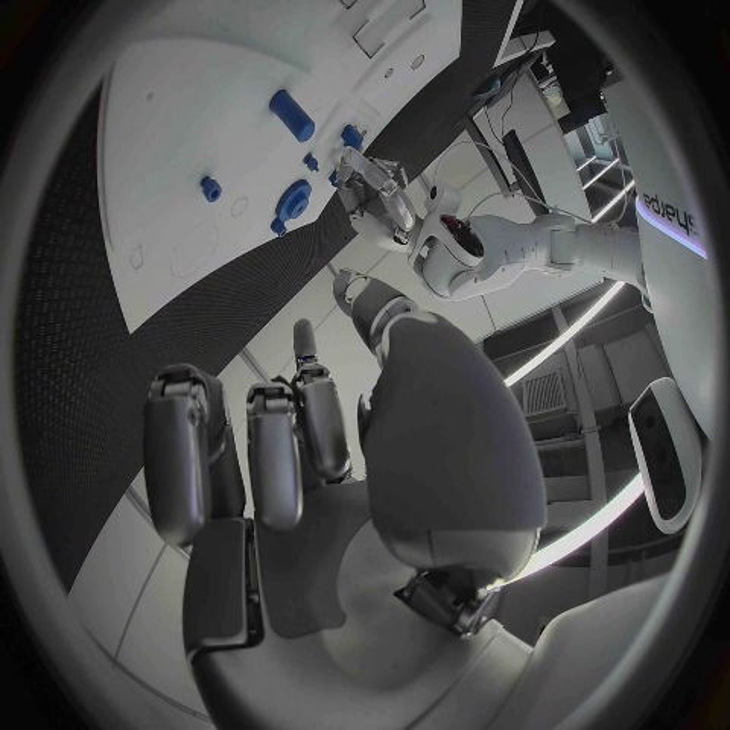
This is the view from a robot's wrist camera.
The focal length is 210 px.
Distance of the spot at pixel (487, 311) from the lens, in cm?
around 143.9 centimetres

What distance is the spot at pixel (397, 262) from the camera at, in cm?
around 156.0 centimetres

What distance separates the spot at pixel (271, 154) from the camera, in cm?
around 15.6 centimetres

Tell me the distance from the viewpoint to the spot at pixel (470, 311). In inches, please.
around 58.8 inches

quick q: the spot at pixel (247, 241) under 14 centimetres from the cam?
no

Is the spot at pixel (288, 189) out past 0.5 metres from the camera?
no

